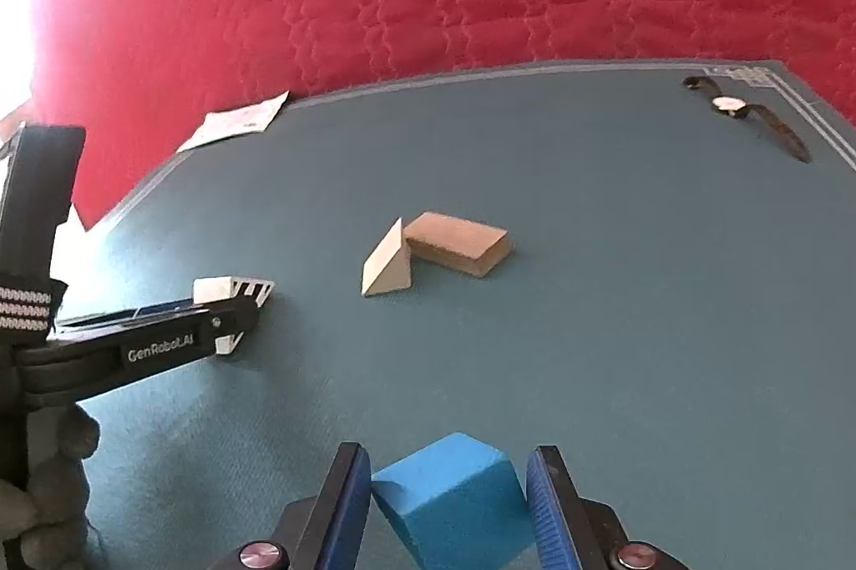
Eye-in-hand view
The blue block @ x=454, y=501 less wide than 0.04 m? -> yes
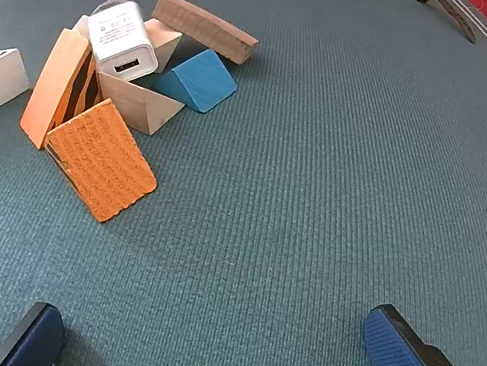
The orange block @ x=94, y=147 less wide than 0.02 m? -> no
